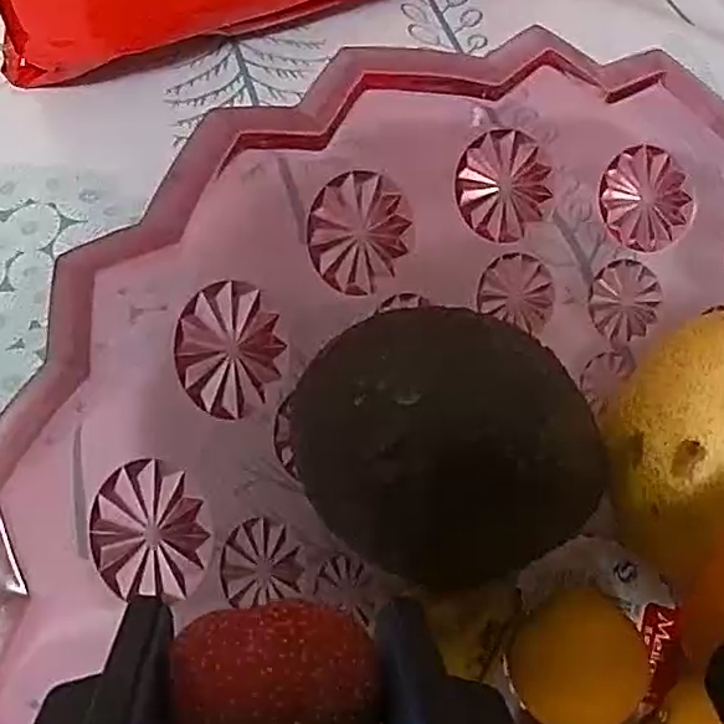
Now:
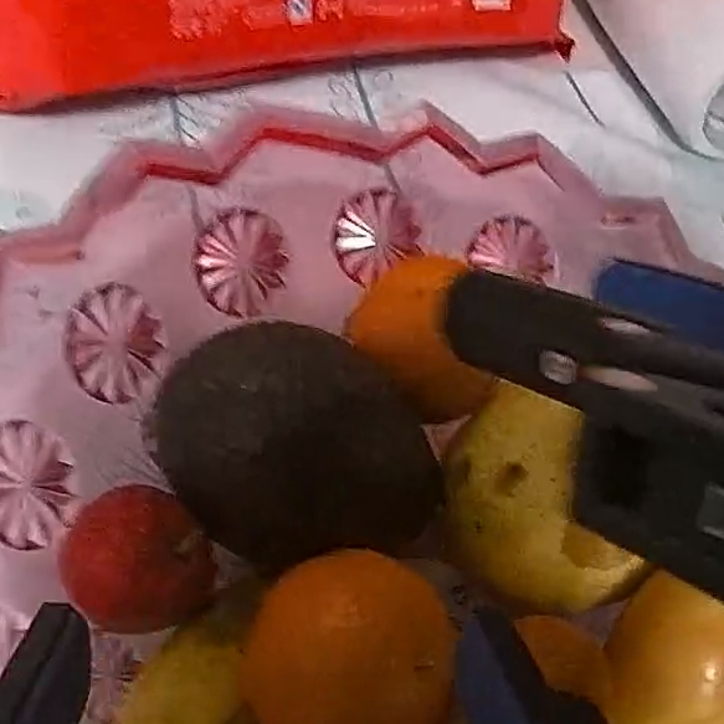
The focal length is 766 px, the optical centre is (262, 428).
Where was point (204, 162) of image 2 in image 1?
[305, 125]
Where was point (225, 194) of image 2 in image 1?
[331, 157]
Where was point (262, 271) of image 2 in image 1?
[382, 239]
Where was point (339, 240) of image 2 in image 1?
[462, 192]
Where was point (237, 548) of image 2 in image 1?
[395, 567]
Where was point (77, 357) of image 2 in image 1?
[190, 371]
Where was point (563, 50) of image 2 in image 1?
out of view
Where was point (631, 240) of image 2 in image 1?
out of view
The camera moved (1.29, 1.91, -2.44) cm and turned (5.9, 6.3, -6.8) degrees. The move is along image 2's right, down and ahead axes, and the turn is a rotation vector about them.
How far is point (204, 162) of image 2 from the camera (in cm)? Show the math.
Same point in image 1: (305, 125)
Lens distortion: too large to triangulate
Estimated depth: about 18.9 cm
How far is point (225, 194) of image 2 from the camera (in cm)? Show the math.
Same point in image 1: (331, 157)
Lens distortion: too large to triangulate
Estimated depth: about 19.6 cm
